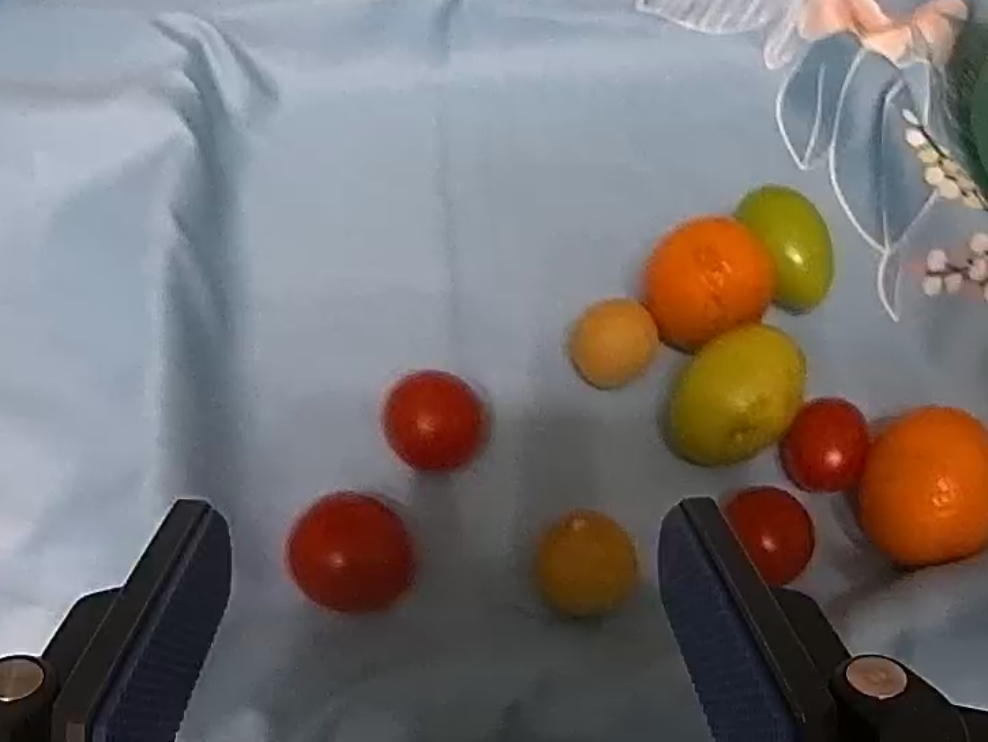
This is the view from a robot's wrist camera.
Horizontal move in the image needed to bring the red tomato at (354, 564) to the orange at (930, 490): right.
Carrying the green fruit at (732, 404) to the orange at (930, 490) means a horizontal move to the right in the frame.
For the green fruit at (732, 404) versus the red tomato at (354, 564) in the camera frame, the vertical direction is up.
